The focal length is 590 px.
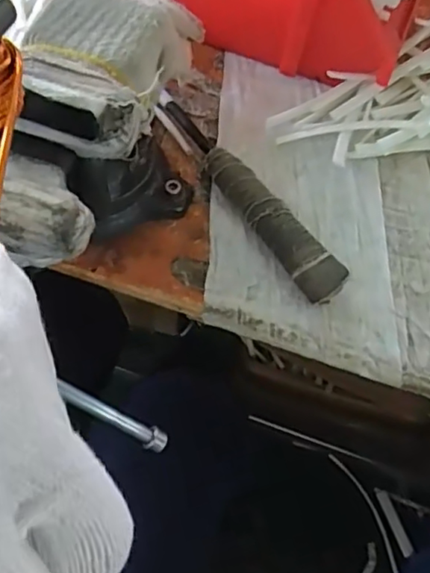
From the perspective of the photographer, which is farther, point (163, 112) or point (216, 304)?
point (163, 112)

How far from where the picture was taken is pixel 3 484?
0.375ft

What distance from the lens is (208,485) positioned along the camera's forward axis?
3.642ft

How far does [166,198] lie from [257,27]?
172 millimetres

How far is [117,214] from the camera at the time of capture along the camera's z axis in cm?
38.5

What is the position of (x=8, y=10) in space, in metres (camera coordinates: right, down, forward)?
(-0.087, -0.117, 0.234)

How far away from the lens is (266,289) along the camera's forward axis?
1.263ft

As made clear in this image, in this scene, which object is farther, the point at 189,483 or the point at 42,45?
the point at 189,483

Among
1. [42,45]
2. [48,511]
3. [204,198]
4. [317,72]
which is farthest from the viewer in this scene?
[317,72]

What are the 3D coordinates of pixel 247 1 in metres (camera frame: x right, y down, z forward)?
(0.026, -0.223, 0.444)

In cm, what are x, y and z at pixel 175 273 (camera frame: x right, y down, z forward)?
(-2.6, -0.9, 38.6)

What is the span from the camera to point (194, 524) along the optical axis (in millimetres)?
1066

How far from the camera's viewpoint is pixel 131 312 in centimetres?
112.7

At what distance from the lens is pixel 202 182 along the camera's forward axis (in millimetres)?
426

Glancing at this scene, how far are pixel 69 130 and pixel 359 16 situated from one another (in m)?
0.270

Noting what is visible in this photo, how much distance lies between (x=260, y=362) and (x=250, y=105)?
630mm

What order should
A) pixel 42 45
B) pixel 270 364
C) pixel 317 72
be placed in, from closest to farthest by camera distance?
1. pixel 42 45
2. pixel 317 72
3. pixel 270 364

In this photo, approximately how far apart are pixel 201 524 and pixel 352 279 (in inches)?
31.65

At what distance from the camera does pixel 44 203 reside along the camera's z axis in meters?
0.249

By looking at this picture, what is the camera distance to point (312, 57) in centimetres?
46.6

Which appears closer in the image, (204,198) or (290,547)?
(204,198)

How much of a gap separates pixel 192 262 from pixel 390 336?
0.428ft

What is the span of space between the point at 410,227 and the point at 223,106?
0.549ft
